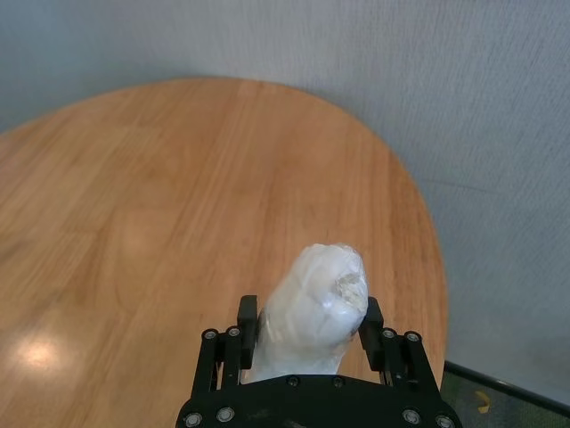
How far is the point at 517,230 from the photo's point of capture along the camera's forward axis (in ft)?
1.60

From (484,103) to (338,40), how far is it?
0.17m

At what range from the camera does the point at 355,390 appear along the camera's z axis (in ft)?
0.35

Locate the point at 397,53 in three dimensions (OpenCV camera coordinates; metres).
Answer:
(0.121, -0.175, 0.376)

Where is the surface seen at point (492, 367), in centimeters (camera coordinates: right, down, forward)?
(48.8, 35.6, 81.7)

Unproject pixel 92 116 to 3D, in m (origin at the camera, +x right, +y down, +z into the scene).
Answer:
(-0.263, -0.136, 0.476)

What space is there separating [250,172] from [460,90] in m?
0.24

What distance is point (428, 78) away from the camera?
0.38m

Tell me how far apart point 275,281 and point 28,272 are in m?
0.23

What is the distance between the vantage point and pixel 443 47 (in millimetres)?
352

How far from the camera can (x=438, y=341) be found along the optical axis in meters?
0.23

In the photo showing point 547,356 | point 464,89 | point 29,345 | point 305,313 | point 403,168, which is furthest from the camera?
point 547,356

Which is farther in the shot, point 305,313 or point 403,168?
point 403,168

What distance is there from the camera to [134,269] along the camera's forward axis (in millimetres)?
304

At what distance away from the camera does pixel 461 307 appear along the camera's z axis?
2.227 ft

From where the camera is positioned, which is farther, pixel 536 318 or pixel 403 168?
pixel 536 318

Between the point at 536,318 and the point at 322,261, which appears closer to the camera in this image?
the point at 322,261

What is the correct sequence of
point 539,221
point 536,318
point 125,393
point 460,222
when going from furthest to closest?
point 536,318
point 460,222
point 539,221
point 125,393

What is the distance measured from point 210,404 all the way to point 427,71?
15.25 inches

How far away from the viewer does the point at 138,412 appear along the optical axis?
0.756 ft

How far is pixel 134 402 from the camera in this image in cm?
23.4

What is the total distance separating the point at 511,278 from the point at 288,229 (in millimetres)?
450

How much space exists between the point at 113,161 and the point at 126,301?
192 mm
